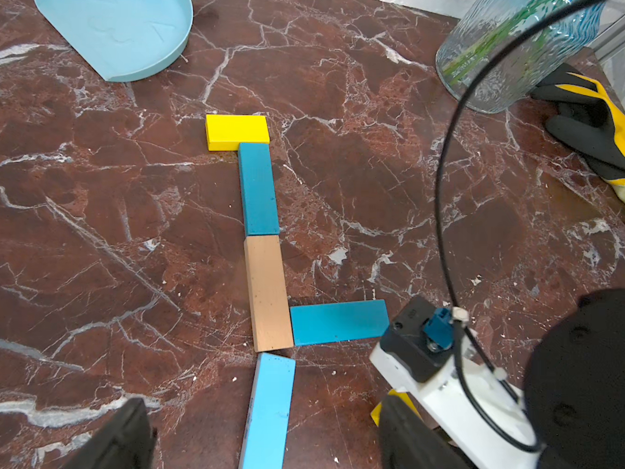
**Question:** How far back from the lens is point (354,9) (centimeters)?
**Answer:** approx. 45 cm

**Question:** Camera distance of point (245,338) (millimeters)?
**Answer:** approx. 251 mm

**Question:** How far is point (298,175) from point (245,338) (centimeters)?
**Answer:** approx. 16 cm

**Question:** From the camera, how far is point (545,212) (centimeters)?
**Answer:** approx. 45 cm

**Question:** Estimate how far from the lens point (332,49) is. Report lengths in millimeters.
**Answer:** approx. 410 mm

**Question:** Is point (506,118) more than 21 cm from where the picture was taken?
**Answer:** yes

